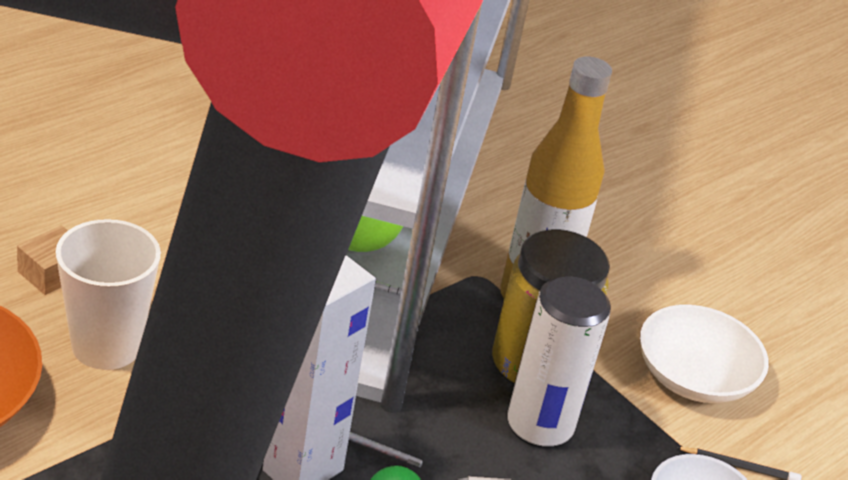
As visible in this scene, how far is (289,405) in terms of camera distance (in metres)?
1.05

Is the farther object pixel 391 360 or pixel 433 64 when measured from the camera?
pixel 391 360

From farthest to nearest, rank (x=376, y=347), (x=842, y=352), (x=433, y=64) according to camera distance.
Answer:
(x=842, y=352)
(x=376, y=347)
(x=433, y=64)

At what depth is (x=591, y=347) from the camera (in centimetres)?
110.4

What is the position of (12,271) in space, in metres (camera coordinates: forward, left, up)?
(1.232, 0.333, -0.026)

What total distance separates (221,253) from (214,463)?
13.7cm

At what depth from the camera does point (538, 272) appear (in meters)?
1.15

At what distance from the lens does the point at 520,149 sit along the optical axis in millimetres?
1471

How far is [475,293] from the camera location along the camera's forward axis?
129.6 cm

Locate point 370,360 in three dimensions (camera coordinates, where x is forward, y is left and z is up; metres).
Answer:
(1.193, 0.042, -0.094)

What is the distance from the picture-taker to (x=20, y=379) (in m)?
1.11

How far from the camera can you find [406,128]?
57.2 centimetres

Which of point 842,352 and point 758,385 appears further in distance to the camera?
point 842,352

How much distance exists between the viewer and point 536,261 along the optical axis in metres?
1.16

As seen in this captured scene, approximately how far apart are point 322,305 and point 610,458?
523 mm

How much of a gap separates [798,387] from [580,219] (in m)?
0.23

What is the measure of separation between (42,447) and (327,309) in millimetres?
264
